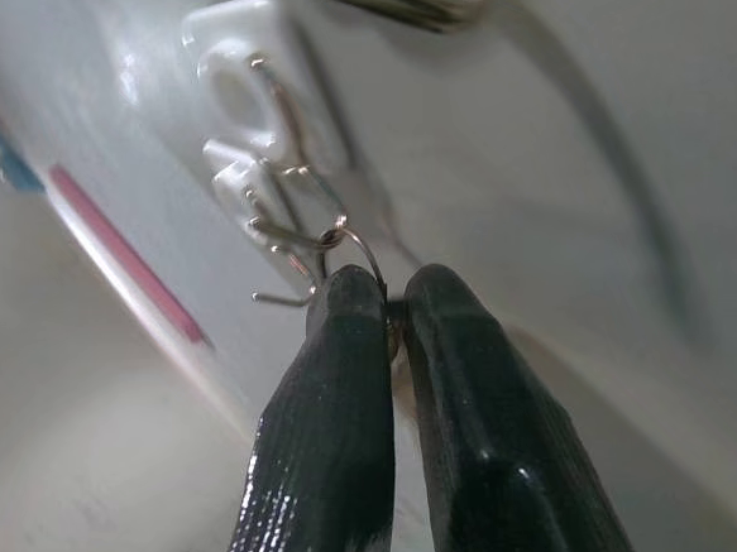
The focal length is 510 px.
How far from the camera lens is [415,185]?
0.097 m

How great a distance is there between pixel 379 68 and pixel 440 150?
0.017m

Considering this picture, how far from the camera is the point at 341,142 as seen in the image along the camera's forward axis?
0.343 feet

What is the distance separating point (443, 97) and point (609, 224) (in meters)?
0.030

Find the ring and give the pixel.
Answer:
(359, 246)

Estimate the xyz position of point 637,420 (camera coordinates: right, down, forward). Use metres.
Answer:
(0.050, 0.026, 0.095)

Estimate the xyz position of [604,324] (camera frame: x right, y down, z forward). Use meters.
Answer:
(0.039, 0.008, 0.085)

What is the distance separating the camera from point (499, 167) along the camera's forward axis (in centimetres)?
7.8

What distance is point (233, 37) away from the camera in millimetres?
101

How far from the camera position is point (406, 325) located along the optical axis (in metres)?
0.087

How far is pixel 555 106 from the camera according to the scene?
6.5cm

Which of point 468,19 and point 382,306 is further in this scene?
point 382,306

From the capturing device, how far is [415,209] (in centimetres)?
10.3

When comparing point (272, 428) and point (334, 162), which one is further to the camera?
point (334, 162)

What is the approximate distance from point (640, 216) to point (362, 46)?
49mm

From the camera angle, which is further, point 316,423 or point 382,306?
point 382,306

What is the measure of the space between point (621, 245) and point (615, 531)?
37 mm

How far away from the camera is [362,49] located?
82mm
